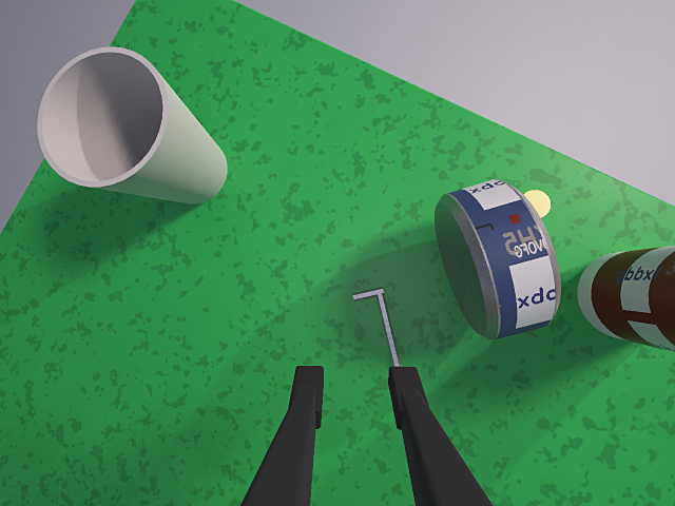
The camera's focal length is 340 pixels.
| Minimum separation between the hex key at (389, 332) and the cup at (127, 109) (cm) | 12.9 |
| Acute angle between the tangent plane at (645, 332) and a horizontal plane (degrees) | 89 |
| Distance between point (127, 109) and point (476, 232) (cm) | 22.6 |
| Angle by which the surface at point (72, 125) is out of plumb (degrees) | 7 |
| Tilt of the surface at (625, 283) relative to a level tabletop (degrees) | 90 |
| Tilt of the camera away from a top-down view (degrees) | 9 |
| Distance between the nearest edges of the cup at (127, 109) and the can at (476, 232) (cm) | 14.9 |
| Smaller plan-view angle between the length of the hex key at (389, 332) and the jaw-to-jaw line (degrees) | 77 |
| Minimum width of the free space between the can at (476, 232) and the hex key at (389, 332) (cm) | 4.4 |
